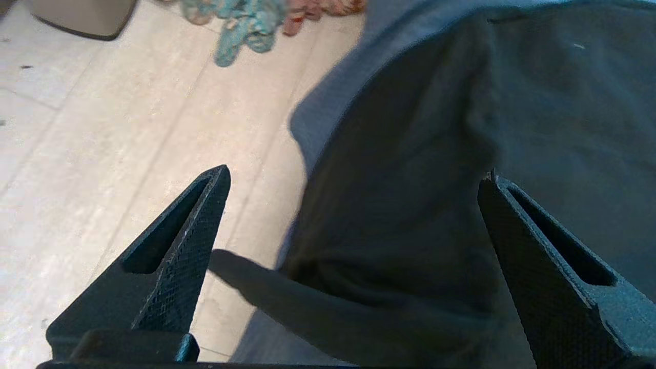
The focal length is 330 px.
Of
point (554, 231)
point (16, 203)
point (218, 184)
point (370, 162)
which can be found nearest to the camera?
point (554, 231)

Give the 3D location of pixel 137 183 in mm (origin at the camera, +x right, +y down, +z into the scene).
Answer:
(-377, -11, 649)

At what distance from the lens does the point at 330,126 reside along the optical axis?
0.965 ft

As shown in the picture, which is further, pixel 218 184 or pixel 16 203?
pixel 16 203

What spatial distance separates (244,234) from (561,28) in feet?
2.02

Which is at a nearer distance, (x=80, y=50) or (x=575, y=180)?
(x=575, y=180)

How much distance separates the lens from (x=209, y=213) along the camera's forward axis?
0.10 meters

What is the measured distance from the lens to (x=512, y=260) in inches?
3.74

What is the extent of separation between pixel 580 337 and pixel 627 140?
0.456ft

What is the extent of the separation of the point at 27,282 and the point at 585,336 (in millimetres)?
775

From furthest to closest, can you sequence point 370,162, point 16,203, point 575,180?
1. point 16,203
2. point 370,162
3. point 575,180

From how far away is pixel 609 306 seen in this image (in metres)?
0.07

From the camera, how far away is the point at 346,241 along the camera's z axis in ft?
0.57

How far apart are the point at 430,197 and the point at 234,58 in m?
0.73

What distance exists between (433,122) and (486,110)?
2.5 cm

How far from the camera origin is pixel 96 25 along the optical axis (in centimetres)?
66.1

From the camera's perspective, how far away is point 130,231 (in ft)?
2.06

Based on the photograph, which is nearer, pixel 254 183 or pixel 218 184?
pixel 218 184

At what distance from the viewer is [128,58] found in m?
0.70

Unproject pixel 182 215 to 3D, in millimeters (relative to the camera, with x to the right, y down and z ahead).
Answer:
(-43, 8, 98)

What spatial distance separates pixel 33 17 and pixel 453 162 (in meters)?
0.90

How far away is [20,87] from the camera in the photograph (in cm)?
63.4

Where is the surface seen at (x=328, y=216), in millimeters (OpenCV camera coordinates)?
(0, 16, 197)
